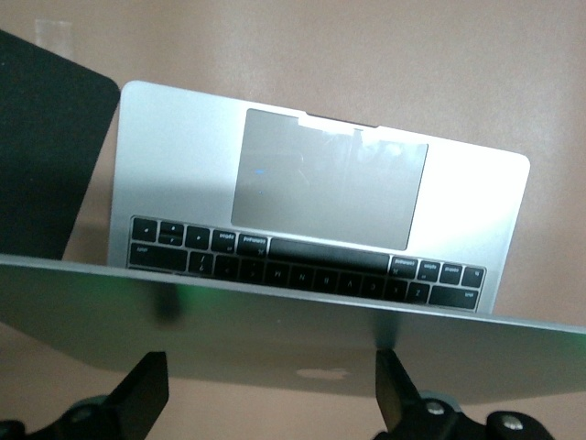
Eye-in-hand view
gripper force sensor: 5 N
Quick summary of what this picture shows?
A wrist camera view of an open laptop on a tan surface, with black gripper fingers in front of it.
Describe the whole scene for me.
An open silver laptop sits on a tan surface, seen from above with its keyboard upside down to the camera and the back of its screen facing the gripper. A dark flat pad lies next to it on the left. Two black gripper fingers come in from the bottom edge.
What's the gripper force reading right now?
The gripper force sensor reads 5 N.
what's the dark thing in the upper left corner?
A dark flat pad, maybe a mouse pad
dist the lid at (275, 340) to point (537, 264), in cm?
around 25.4 cm
